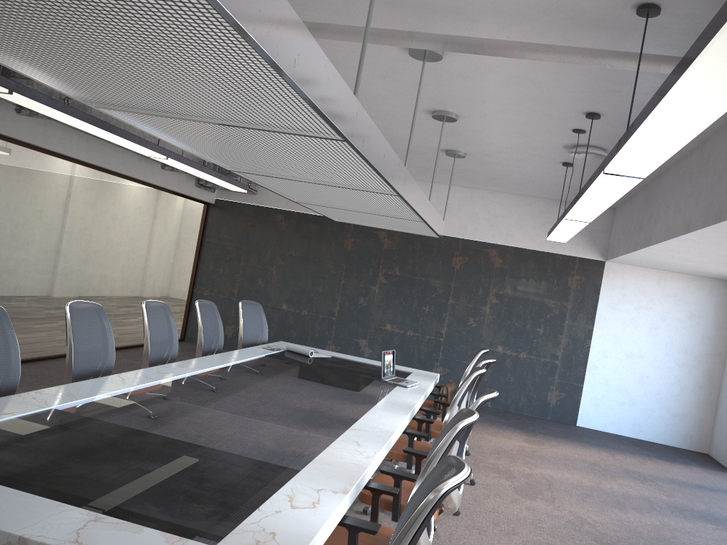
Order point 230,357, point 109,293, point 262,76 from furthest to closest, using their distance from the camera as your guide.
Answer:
point 109,293 → point 230,357 → point 262,76

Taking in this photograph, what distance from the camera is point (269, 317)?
35.3 feet

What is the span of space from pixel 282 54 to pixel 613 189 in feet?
8.05

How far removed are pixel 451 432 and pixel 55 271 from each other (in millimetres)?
6368

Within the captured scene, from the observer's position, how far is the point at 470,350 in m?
10.0

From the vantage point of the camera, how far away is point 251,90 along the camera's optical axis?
2.41 metres

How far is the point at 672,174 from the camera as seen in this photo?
21.2 feet

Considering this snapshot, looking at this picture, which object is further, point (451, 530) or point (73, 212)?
point (73, 212)

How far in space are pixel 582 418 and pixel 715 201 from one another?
18.2ft

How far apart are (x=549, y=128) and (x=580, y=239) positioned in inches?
167

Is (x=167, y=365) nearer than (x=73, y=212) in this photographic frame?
Yes

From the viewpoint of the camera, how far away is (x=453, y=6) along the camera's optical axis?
3756mm

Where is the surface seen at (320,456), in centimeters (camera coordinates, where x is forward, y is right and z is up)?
(325, -22, -94)

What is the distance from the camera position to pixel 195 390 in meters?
4.22

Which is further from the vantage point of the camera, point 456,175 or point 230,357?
point 456,175

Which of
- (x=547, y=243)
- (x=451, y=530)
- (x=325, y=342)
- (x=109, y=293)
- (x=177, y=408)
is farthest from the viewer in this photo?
(x=325, y=342)

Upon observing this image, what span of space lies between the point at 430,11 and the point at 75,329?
3.09 meters

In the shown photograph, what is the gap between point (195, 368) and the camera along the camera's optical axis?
495 centimetres

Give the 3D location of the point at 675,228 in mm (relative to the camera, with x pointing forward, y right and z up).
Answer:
(5937, 2911, 409)

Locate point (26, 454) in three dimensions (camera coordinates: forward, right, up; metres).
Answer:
(2.57, -1.36, -0.74)

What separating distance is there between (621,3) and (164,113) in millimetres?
2435

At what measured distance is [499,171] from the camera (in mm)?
8387

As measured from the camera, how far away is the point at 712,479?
7697 millimetres
